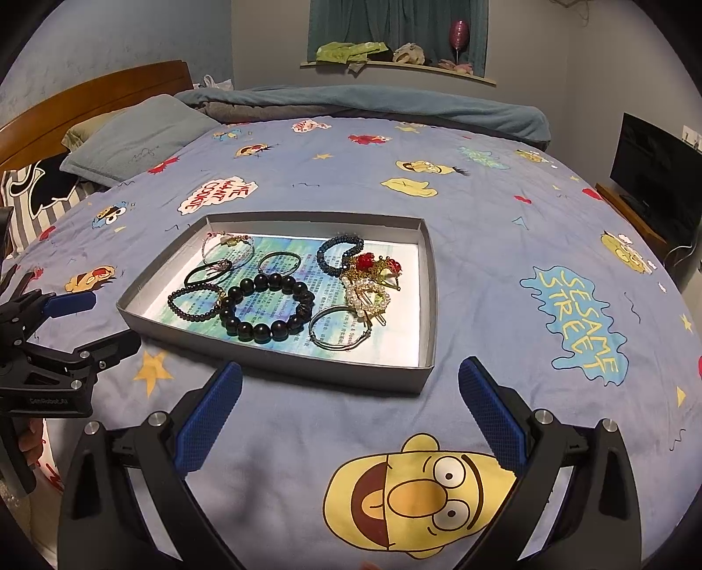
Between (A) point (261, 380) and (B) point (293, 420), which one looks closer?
(B) point (293, 420)

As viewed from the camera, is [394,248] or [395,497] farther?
[394,248]

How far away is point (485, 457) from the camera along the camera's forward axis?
0.446 feet

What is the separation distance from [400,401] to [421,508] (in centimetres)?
7.7

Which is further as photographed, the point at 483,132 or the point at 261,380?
the point at 483,132

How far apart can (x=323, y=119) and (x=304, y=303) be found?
100.7 cm

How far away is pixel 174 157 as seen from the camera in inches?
26.99

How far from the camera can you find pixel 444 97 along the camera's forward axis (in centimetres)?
90.7

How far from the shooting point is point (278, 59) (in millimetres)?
1642

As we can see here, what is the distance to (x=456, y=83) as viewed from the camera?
159.4cm

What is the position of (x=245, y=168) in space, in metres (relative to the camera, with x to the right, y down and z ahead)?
(-0.241, -0.284, 0.563)

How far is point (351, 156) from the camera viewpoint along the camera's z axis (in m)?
0.582

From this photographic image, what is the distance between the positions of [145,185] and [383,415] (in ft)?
2.487

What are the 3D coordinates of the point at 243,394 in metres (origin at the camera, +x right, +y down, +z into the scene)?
(-0.076, 0.079, 0.179)

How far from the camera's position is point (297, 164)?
556mm

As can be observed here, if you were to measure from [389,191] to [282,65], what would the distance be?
2238 mm

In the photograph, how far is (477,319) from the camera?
0.722 feet

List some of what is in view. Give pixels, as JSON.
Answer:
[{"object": "striped pillow", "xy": [40, 197]}, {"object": "wooden headboard", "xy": [88, 105]}]
